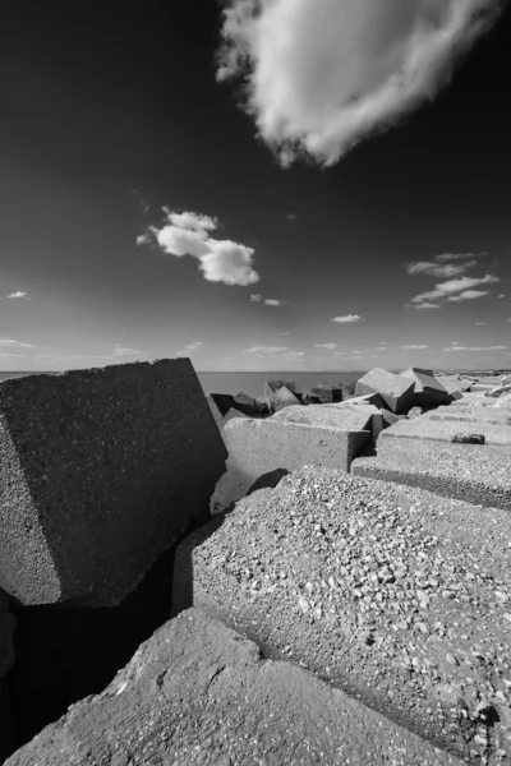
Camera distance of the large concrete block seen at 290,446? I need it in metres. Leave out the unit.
3.64

